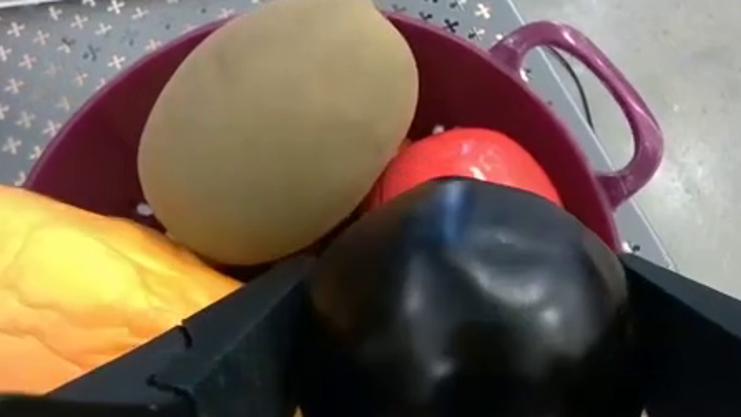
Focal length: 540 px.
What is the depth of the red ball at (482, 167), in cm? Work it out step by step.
Actual span ≈ 3.8 cm
Opposite edges: (385, 169), (540, 167)
Span in pixels = √((540 - 385)² + (169 - 167)²) = 155 px
Distance = focal length × actual span / span in pixels = 540 × 3.8 / 155 = 13.2 cm
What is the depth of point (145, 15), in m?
0.22
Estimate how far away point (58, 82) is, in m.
0.21
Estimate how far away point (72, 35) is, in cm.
22.0
